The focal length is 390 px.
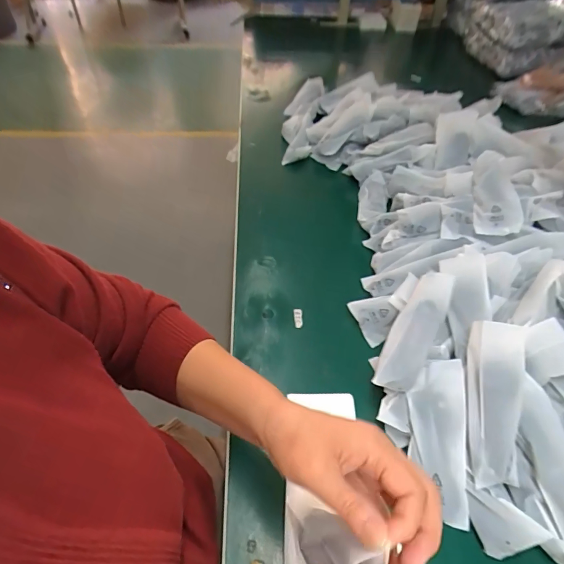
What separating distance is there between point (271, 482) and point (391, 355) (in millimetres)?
195

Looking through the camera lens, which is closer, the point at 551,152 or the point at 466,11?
the point at 551,152

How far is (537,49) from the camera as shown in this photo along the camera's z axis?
1124mm

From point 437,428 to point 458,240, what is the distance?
9.99 inches

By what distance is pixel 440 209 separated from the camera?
55.5cm

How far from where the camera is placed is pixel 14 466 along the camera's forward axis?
0.620ft

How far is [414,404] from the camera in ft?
1.339

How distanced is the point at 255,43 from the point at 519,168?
1410 mm

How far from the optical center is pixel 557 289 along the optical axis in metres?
0.447

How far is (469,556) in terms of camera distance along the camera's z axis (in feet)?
1.148

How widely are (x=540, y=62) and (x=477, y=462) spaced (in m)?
1.258

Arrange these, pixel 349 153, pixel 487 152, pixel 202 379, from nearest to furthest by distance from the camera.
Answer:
pixel 202 379 → pixel 487 152 → pixel 349 153

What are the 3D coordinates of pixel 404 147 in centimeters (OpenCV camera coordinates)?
(22.1, -24.3, 70.8)

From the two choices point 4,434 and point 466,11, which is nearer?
point 4,434

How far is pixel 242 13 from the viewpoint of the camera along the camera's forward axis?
1648 mm

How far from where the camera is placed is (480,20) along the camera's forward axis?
1329mm

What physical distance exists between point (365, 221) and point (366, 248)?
4.5cm

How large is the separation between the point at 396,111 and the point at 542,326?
1.878 ft

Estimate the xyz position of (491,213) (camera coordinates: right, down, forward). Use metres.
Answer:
(0.279, -0.091, 0.522)

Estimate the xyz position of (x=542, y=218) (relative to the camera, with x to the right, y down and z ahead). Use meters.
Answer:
(0.348, -0.085, 0.523)

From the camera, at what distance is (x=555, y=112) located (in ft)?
2.989

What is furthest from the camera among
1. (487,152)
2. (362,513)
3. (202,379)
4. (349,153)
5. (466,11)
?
(466,11)

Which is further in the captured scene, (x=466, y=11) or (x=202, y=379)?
(x=466, y=11)
